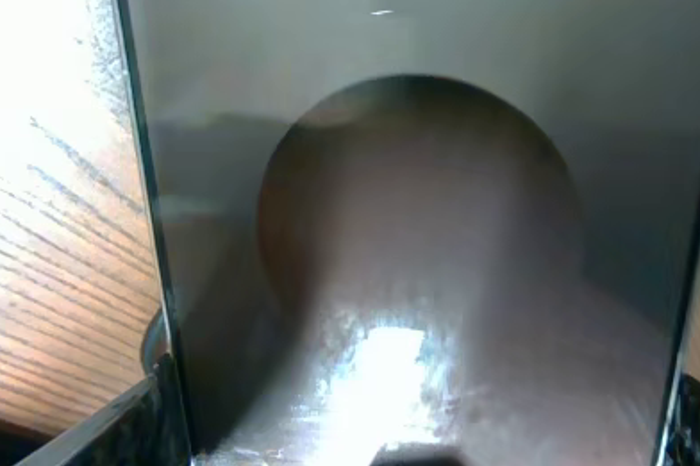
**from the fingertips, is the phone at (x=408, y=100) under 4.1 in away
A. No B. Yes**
B

